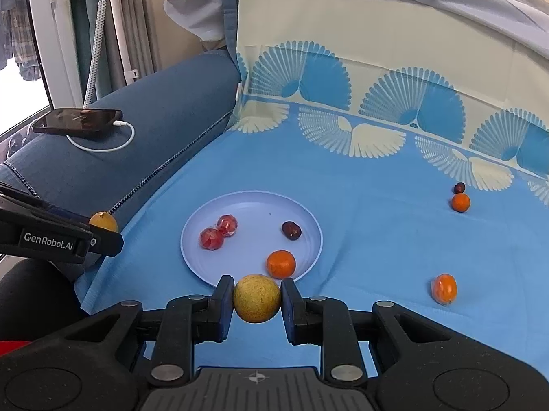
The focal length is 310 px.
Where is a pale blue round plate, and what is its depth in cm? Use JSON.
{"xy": [261, 213], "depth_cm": 48.0}
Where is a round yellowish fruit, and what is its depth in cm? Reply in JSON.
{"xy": [257, 293], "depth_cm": 12.4}
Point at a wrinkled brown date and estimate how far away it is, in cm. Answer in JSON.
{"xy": [291, 229], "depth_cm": 43.2}
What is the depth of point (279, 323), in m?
0.338
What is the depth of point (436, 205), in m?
0.485
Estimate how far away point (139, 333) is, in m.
0.085
